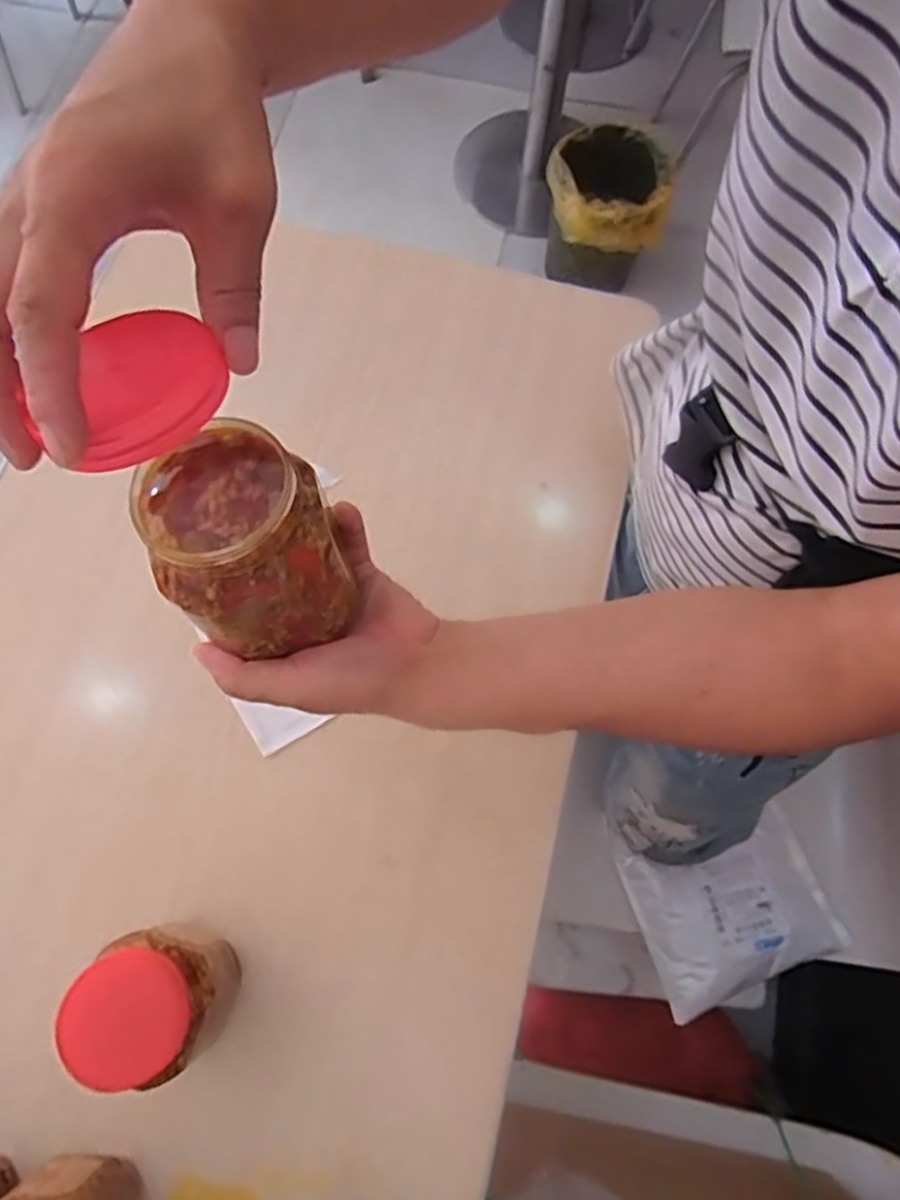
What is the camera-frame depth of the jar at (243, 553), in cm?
32.4
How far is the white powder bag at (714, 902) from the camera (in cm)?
82.4
